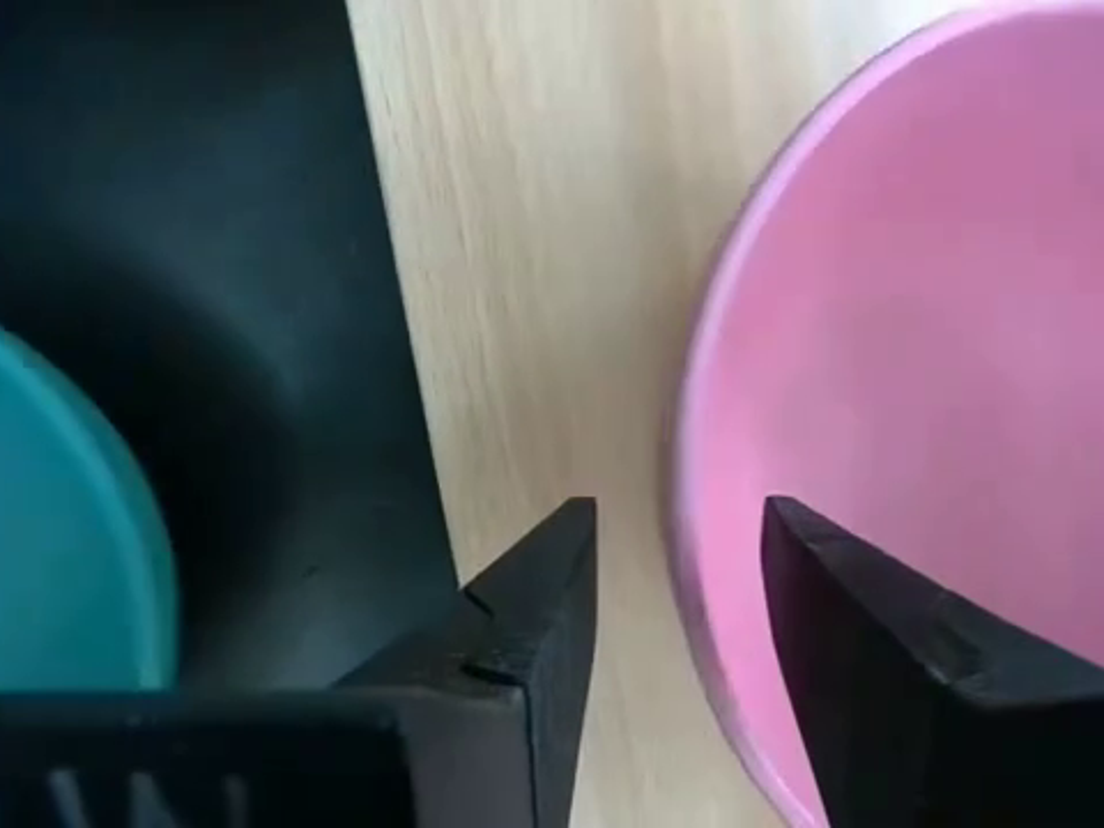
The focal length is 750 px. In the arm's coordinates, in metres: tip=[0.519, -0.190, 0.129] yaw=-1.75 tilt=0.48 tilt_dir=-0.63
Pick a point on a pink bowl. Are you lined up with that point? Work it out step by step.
Pink bowl: pixel (1031, 341)
Going straight down, the gripper lands at: (697, 539)
Error right in the picture ≈ 0.083 m
Error up in the picture ≈ 0.037 m
Picture right, in the arm's axes = (cos(yaw), sin(yaw)) = (cos(-1.75), sin(-1.75)) = (-0.178, -0.984)
Picture up, in the arm's axes = (-sin(yaw), cos(yaw)) = (0.984, -0.178)
Move = error right × picture right + error up × picture up = 0.083 × (-0.178, -0.984) + 0.037 × (0.984, -0.178) = (0.022, -0.088) m
Goal = tip + move = (0.519, -0.190) + (0.022, -0.088) = (0.541, -0.278) m
Distance to move = √(0.022² + (-0.088)²) = 0.091 m
Lined up (within 0.02 m)? 0.091 ≥ 0.02, so no
